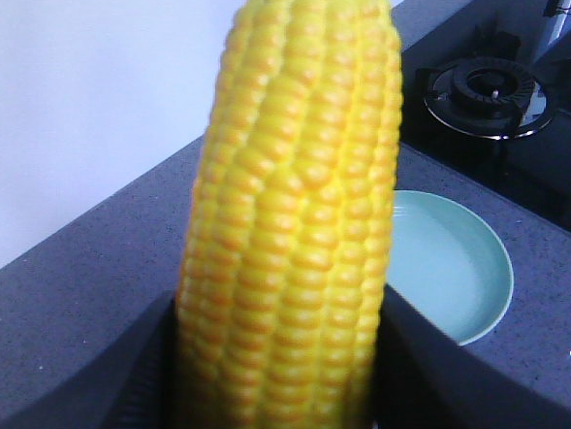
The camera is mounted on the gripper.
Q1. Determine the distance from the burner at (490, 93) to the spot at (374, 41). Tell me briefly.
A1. 66 centimetres or so.

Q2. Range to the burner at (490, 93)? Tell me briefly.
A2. 68 centimetres or so.

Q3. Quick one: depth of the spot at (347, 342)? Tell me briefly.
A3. Roughly 10 centimetres from the viewpoint.

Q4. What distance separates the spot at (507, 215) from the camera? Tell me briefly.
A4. I'd say 58 centimetres.

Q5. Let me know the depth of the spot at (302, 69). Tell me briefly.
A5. The camera is 9 centimetres from the spot at (302, 69).

